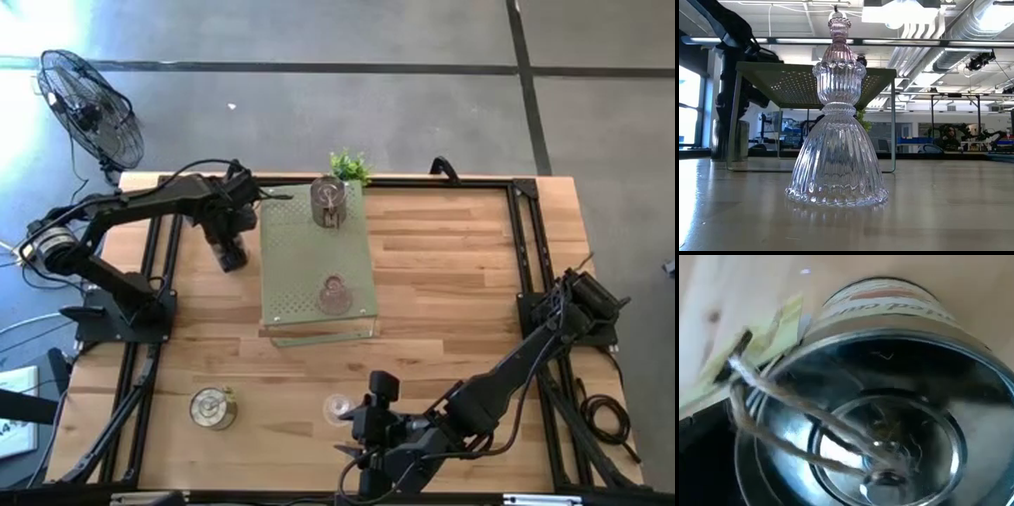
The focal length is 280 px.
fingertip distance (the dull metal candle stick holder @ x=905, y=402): 1.6 inches.
